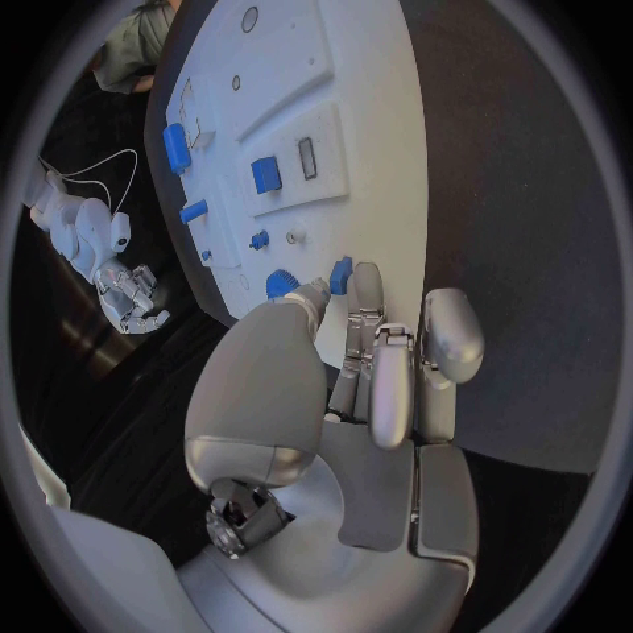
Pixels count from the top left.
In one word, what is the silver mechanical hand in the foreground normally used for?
Grasping
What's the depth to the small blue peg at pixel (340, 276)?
Roughly 129 millimeters.
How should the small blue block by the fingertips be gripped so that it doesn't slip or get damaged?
Gently but firmly
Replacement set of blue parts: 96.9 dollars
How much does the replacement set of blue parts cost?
96.9 dollars
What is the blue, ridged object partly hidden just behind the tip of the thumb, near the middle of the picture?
A blue gear
